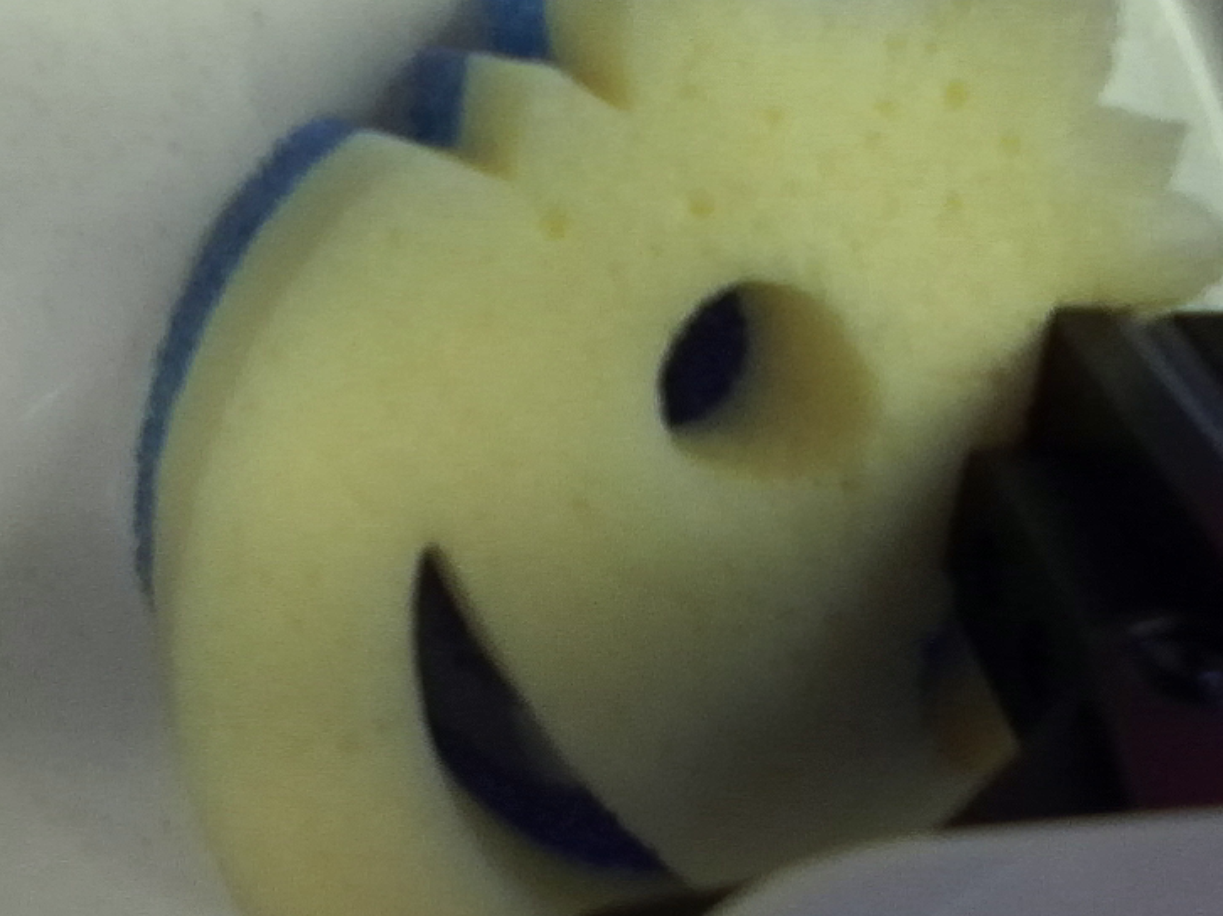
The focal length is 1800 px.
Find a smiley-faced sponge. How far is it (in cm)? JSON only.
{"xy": [769, 179], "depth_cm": 14.0}
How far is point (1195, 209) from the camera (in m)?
0.145
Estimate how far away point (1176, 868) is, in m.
0.077
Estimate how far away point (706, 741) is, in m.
0.149
